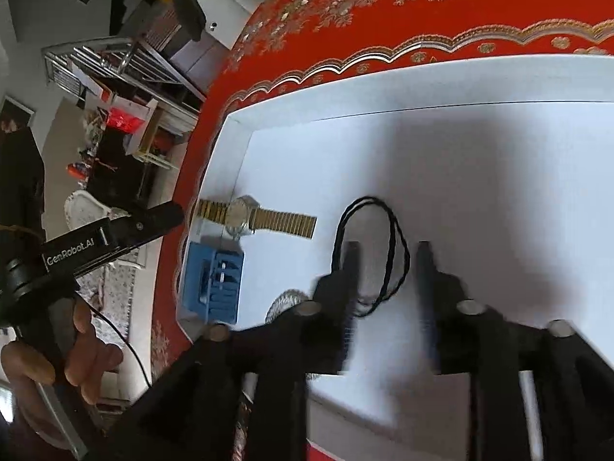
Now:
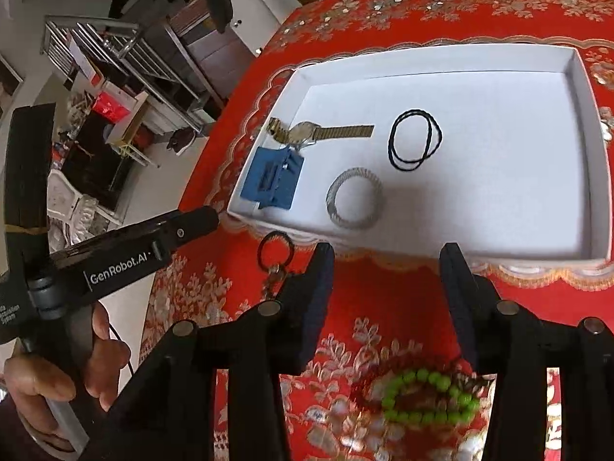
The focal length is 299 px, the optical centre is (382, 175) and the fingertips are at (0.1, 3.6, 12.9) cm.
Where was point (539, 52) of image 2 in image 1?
[602, 68]
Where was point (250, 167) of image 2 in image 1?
[186, 269]
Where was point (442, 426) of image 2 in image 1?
out of view
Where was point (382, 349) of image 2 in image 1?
out of view
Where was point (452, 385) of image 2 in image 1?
out of view
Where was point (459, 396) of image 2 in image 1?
out of view
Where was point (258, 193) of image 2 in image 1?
[199, 303]
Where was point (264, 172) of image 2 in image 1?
[202, 273]
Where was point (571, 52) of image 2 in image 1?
out of view
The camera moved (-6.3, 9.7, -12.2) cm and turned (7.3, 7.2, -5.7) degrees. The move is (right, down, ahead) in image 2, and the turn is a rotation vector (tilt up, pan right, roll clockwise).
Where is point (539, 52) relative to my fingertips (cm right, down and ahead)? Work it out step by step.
Match in image 1: (602, 68)
Lens distortion: too large to triangulate
Depth ≈ 25.1 cm
Right of the camera ≈ 15.7 cm
Down from the camera ≈ -12.4 cm
Offset = (right, down, depth) - fingertips = (15.7, -12.4, 25.1) - (0.1, 3.6, 12.9) = (15.6, -16.0, 12.2) cm
Between the fingers? no
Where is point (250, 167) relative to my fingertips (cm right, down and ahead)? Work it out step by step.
Match in image 1: (186, 269)
Lens distortion: too large to triangulate
Depth ≈ 29.7 cm
Right of the camera ≈ -14.1 cm
Down from the camera ≈ -0.9 cm
Offset = (right, down, depth) - fingertips = (-14.1, -0.9, 29.7) - (0.1, 3.6, 12.9) = (-14.2, -4.5, 16.8) cm
Between the fingers? no
